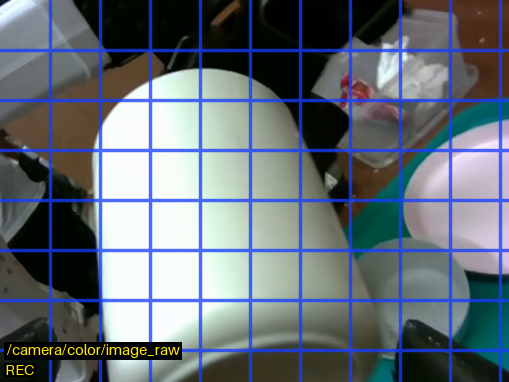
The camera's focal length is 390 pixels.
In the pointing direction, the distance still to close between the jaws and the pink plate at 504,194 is 30 cm.
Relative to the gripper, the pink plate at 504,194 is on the right.
